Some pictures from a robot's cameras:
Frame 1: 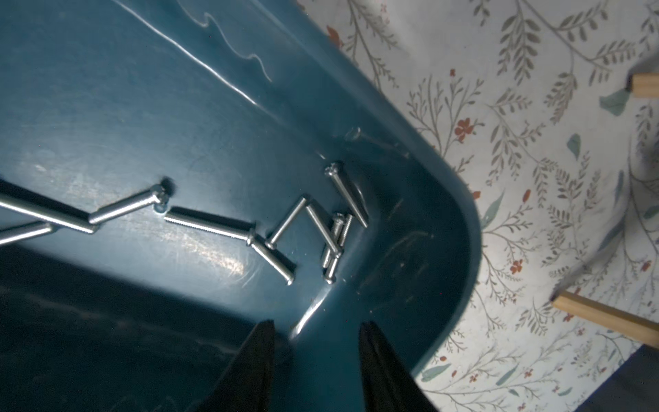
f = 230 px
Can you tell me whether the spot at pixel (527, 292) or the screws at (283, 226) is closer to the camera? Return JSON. {"value": "screws at (283, 226)"}
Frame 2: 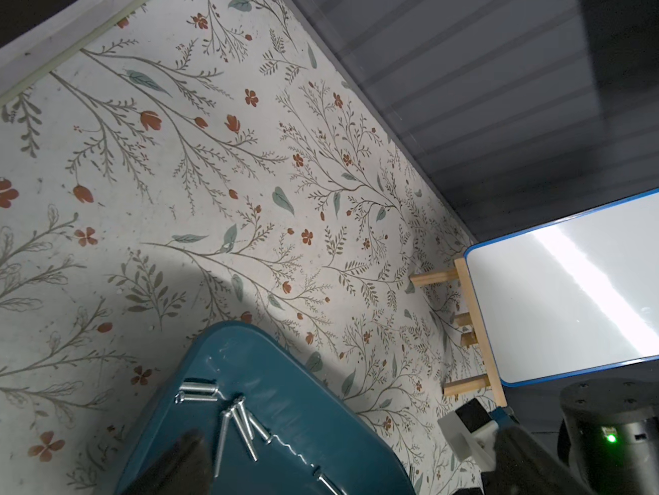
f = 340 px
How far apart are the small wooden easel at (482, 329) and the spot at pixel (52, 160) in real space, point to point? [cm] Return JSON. {"value_cm": 48.0}
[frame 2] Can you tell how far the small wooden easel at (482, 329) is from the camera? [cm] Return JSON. {"value_cm": 45.9}
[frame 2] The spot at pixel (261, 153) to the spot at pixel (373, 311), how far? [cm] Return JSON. {"value_cm": 22.2}
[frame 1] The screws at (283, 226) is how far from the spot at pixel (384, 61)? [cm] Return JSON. {"value_cm": 10.0}
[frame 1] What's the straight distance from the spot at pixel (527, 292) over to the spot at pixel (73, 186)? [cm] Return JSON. {"value_cm": 34.5}
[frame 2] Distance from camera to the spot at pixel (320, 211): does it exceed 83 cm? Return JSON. {"value": false}
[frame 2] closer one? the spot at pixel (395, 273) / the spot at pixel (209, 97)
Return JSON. {"value": "spot at pixel (209, 97)"}
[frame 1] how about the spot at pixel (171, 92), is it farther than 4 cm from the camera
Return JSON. {"value": true}
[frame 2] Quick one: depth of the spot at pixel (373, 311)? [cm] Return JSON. {"value_cm": 42.4}
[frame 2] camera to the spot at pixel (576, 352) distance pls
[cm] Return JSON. {"value_cm": 44.3}
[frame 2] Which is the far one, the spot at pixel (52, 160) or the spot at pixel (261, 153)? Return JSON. {"value": "spot at pixel (261, 153)"}
